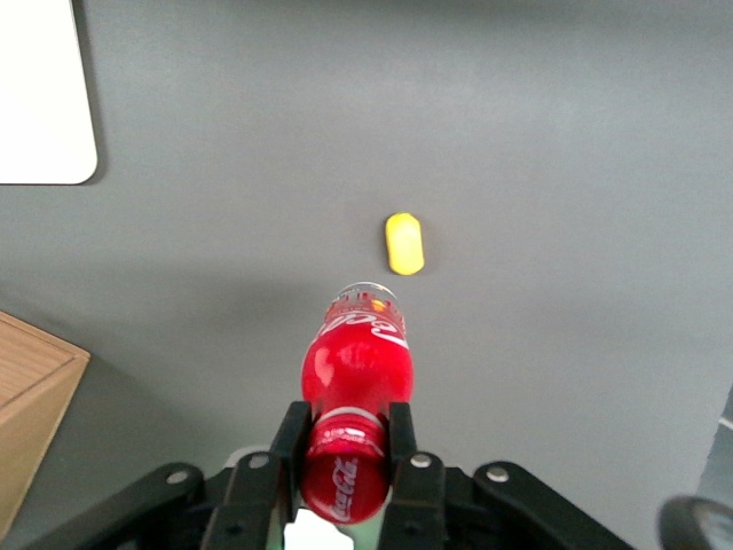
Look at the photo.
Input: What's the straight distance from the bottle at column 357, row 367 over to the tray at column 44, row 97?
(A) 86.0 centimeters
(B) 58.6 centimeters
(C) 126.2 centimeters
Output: (B) 58.6 centimeters
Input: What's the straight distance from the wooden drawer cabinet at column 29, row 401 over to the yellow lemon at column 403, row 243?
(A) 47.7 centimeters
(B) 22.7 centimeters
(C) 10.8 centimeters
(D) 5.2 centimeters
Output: (A) 47.7 centimeters
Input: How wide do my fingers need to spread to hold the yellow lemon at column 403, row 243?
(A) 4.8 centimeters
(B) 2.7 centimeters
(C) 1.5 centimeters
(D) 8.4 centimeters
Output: (A) 4.8 centimeters
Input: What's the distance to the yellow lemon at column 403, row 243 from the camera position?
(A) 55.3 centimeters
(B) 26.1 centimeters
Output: (A) 55.3 centimeters
